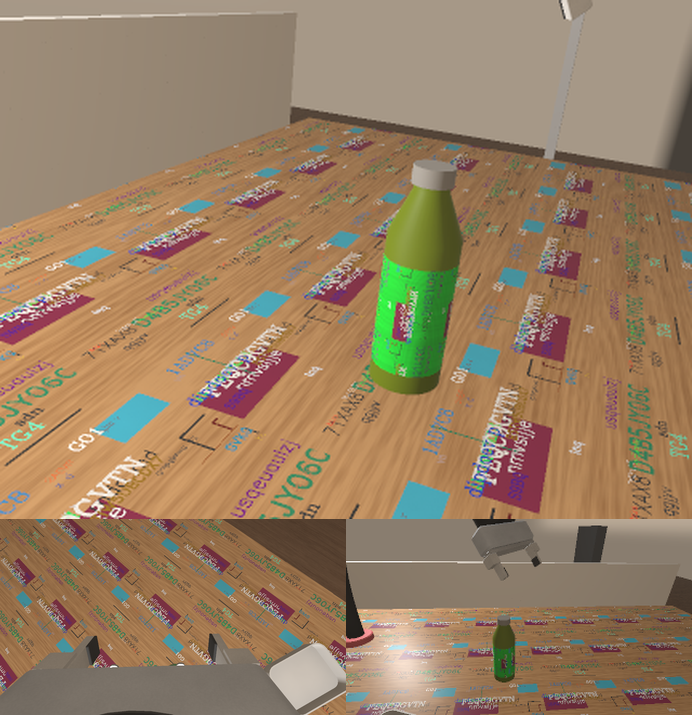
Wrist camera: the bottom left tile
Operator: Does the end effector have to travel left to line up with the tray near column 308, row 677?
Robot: no
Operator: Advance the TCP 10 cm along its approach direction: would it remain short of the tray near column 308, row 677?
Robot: yes
